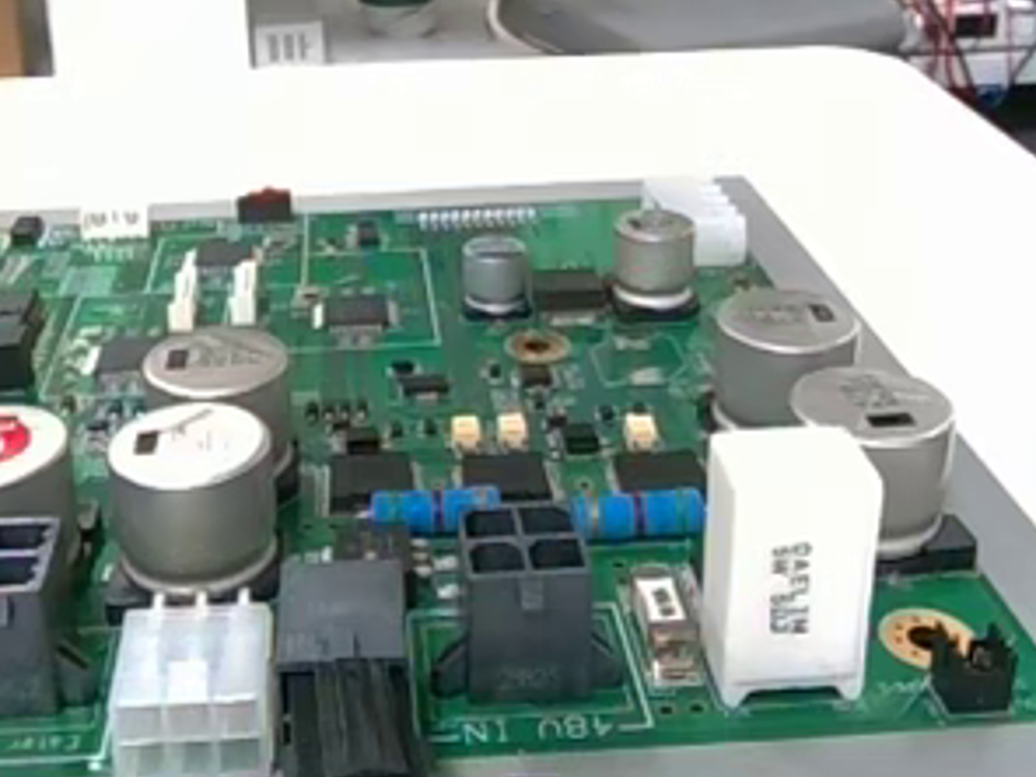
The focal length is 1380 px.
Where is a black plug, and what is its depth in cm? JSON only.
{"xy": [348, 652], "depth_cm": 12.7}
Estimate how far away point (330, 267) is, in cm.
23.8
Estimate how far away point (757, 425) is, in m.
0.17
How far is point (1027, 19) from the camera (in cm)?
271.3
